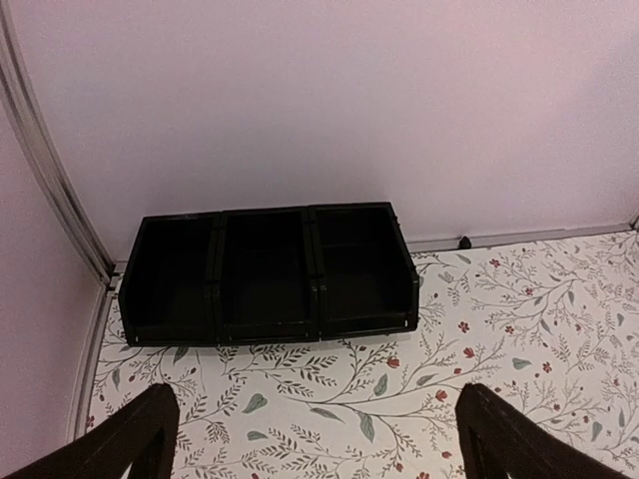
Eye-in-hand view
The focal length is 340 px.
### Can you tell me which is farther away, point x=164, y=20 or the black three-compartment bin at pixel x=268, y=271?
The more distant is the black three-compartment bin at pixel x=268, y=271.

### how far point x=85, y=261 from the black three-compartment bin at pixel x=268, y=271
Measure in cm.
My estimate is 30.0cm.

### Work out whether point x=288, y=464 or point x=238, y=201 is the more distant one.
Point x=238, y=201 is farther.

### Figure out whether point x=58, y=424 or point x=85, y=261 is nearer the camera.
Point x=58, y=424, it seems.

